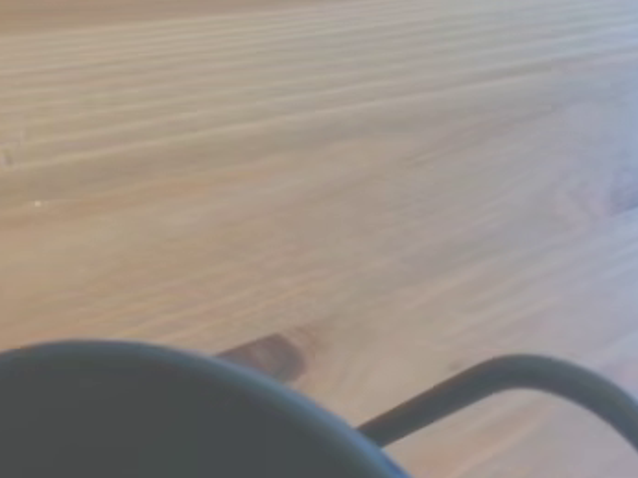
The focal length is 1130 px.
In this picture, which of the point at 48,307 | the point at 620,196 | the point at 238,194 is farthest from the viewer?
the point at 620,196

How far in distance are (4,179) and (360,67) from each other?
0.446 feet

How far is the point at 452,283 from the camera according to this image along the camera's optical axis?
0.339 meters

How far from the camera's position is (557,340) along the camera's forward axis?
13.66 inches

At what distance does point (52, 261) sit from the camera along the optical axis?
27.7cm

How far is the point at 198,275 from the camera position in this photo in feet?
0.969

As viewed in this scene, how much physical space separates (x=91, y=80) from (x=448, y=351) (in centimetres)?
12.5

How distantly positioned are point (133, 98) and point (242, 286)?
6.4 centimetres

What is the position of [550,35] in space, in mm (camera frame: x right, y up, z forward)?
(88, 77, 440)

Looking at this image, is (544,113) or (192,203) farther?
(544,113)

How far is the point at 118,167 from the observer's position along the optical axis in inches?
11.94

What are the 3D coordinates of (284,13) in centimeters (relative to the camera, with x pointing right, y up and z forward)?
(-1.1, 7.2, 37.2)

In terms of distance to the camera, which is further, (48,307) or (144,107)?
(144,107)

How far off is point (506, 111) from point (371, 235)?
92 millimetres

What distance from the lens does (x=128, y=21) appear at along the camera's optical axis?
33.6 centimetres

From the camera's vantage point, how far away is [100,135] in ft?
1.006

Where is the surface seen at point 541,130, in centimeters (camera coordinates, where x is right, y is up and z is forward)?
(7.8, 3.8, 40.4)

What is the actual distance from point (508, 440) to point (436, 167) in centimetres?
9.6

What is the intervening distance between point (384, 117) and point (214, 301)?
104 millimetres

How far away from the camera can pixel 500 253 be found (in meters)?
0.357

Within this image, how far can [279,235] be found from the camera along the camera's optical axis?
1.041ft

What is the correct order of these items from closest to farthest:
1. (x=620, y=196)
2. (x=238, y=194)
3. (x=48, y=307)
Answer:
(x=48, y=307) → (x=238, y=194) → (x=620, y=196)
